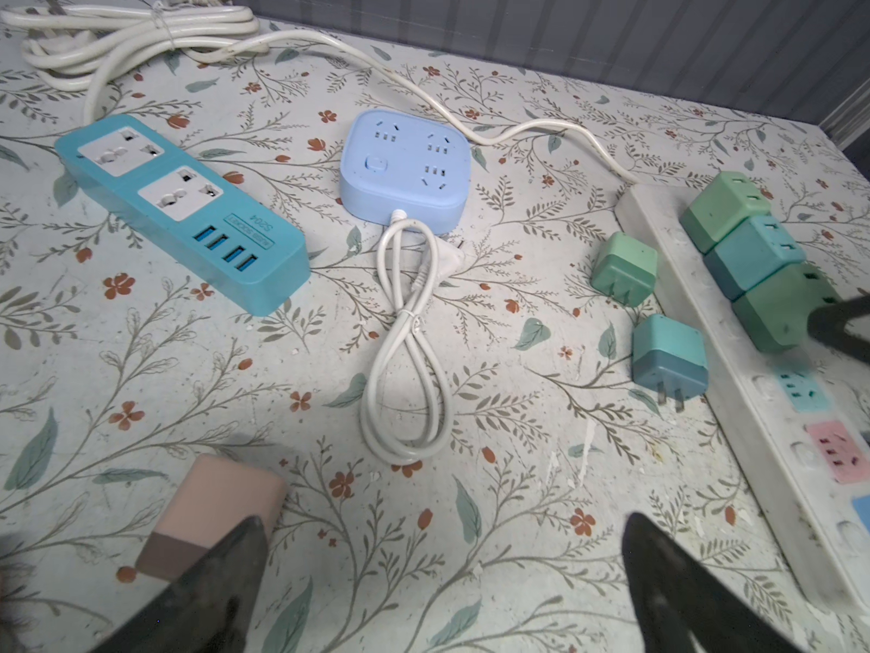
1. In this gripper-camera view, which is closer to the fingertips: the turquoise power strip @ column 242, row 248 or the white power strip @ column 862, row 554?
the turquoise power strip
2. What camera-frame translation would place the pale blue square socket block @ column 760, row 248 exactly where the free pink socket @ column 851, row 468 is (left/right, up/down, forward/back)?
3.3 centimeters right, 13.3 centimeters down and 2.7 centimeters back
